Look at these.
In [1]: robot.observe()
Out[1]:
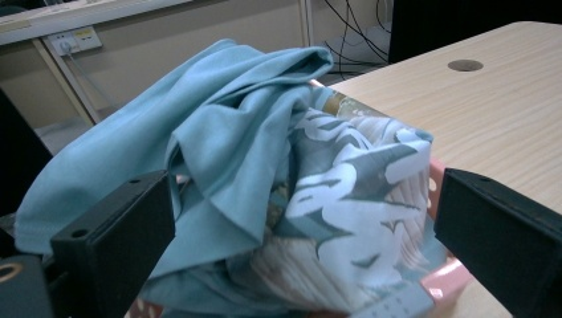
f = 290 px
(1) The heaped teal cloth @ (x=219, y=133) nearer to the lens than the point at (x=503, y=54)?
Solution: yes
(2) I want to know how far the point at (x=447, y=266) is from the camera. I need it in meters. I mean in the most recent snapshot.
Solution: 0.133
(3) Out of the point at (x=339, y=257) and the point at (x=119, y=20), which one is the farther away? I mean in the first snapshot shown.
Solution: point at (x=119, y=20)
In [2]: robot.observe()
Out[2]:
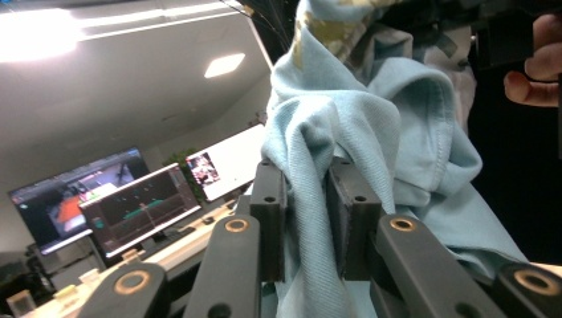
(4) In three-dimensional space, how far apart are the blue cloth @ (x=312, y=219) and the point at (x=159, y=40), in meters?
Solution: 3.736
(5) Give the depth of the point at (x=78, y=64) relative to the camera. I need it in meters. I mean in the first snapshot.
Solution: 1.247
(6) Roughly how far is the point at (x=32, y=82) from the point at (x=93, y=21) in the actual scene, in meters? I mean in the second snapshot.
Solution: 1.290
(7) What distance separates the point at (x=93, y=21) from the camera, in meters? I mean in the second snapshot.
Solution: 2.214
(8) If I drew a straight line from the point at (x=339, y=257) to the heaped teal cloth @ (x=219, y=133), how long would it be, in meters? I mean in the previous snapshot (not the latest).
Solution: 0.078
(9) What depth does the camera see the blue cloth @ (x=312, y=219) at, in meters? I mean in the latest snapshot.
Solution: 0.085
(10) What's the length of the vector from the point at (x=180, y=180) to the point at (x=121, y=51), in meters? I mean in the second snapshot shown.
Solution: 2.059
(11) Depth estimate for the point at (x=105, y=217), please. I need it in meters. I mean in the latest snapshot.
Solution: 1.682
